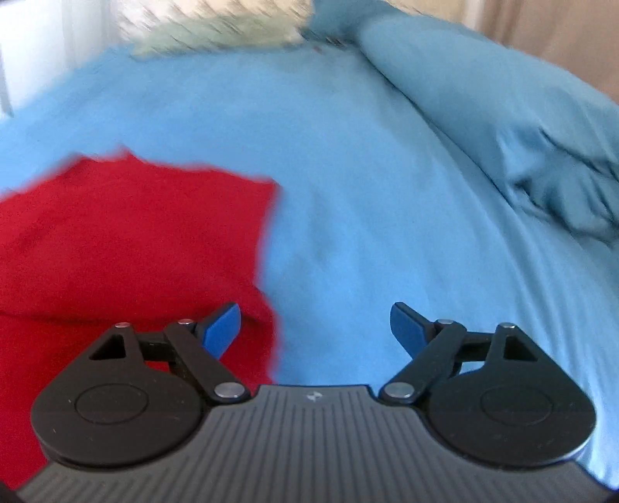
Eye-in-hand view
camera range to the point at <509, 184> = 28.0 cm
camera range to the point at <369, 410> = 5.5 cm
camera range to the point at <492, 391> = 5.3 cm
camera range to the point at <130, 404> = 4.8 cm
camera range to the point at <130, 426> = 4.2 cm
